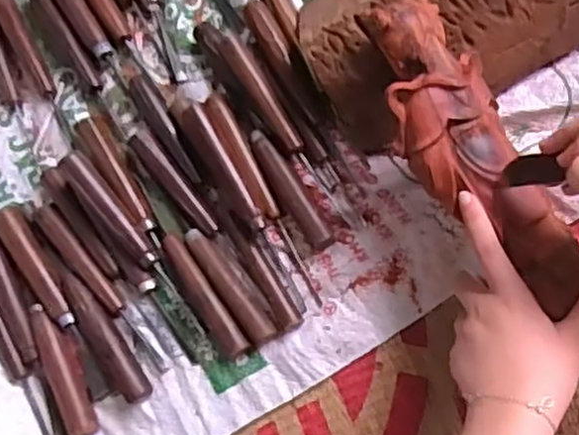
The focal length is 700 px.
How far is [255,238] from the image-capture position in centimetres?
58.4

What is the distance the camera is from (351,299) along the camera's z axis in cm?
56.3

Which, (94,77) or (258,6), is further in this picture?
(94,77)

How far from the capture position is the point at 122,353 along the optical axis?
616 mm

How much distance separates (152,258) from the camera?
1.982 feet

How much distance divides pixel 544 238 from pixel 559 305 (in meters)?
0.048

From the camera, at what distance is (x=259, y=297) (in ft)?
1.914

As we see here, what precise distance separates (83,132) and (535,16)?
376 millimetres

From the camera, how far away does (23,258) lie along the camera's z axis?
65.1cm

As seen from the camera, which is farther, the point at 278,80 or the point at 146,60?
the point at 146,60

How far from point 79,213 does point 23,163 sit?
0.075 metres

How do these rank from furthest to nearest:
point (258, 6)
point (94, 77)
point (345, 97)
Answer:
point (94, 77)
point (258, 6)
point (345, 97)

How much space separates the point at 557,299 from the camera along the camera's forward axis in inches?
16.51

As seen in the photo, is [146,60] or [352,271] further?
[146,60]

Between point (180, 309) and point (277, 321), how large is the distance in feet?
0.286

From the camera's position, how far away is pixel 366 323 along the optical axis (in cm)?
55.8

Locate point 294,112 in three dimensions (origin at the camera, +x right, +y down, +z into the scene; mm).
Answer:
(8, -83, 576)

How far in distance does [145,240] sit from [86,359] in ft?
0.378

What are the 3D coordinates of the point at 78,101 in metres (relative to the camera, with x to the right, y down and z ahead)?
(-0.170, -0.097, 0.655)

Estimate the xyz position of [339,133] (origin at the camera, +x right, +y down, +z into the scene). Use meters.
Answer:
(0.043, -0.067, 0.569)

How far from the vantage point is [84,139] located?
2.077 feet

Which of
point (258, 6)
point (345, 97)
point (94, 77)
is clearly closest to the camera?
point (345, 97)

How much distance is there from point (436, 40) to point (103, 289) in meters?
0.348
